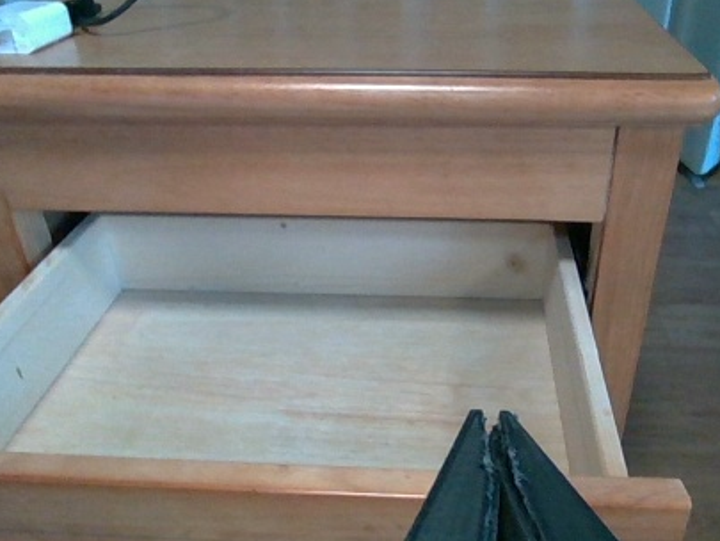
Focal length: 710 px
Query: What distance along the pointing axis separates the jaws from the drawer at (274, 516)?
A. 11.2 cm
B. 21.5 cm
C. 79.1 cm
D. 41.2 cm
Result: A
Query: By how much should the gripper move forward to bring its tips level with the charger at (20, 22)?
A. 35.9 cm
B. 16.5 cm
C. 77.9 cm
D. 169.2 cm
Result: A
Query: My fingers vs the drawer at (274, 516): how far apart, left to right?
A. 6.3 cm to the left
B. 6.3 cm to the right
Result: A
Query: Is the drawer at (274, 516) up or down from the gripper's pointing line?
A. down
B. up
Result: A
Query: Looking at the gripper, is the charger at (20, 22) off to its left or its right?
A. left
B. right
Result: A
